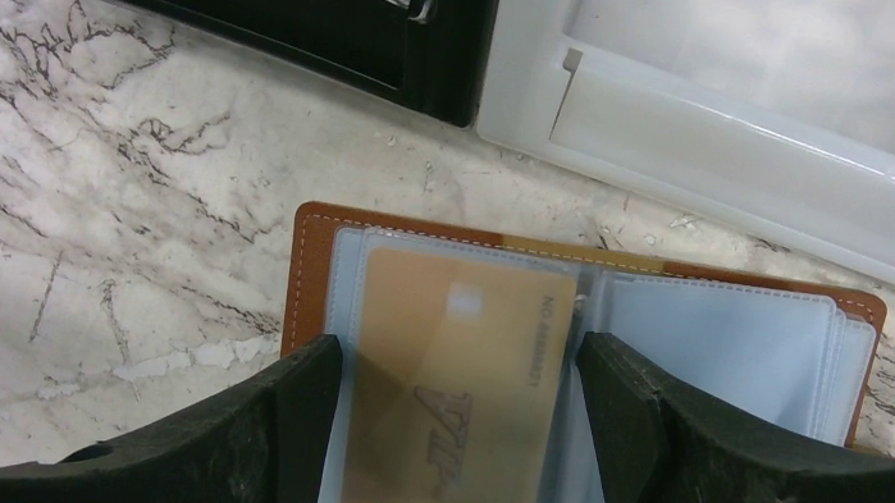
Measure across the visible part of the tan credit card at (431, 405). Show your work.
Actual size ≈ 5.4 cm
Opposite edges: (354, 394), (550, 423)
Size in the image = sqrt((550 - 354)^2 + (423 - 394)^2) = 198 px
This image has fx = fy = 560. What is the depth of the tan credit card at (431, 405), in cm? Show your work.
Depth = focal length * actual size / size in the image = 560 * 5.4 / 198 = 15.3 cm
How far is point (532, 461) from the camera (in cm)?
15.0
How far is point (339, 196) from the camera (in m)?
0.153
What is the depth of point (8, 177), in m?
0.162
